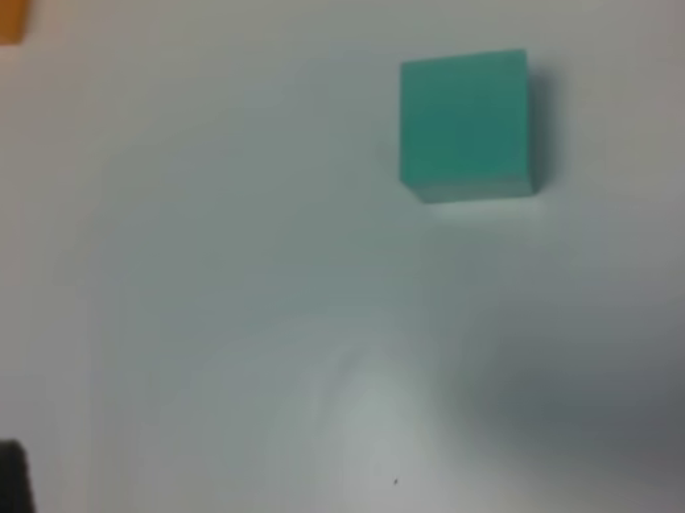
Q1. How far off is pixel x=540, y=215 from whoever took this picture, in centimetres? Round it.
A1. 30 cm

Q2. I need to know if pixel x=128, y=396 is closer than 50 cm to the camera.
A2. yep

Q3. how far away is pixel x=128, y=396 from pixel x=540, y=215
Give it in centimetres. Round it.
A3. 18 cm

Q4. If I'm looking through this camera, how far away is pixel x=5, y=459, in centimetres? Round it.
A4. 11 cm

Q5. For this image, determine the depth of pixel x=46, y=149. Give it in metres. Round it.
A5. 0.37 m

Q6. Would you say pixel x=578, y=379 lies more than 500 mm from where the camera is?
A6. nope

